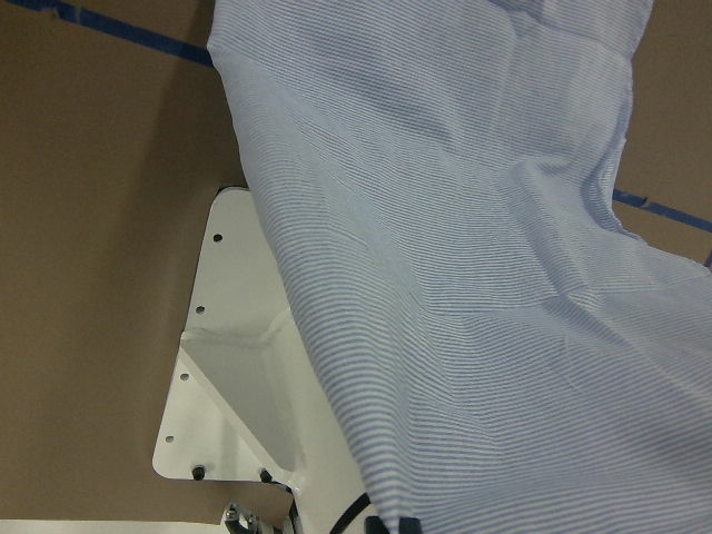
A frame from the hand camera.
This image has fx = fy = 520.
what's the real distance the spot at pixel (x=73, y=114) to the spot at pixel (x=357, y=363)
No need to be exact. Reply in plain English. The Euclidean distance from the spot at pixel (x=73, y=114) to the spot at pixel (x=357, y=363) measures 11 in.
How far back from the lens is the spot at pixel (x=204, y=206)? No need to be exact. Reply in plain English. From where the picture was taken, the spot at pixel (x=204, y=206) is about 15 in away.
distance from camera to the spot at pixel (x=151, y=412)? No need to be exact. Reply in plain English. Measured from the camera, the spot at pixel (x=151, y=412) is 17 in away.
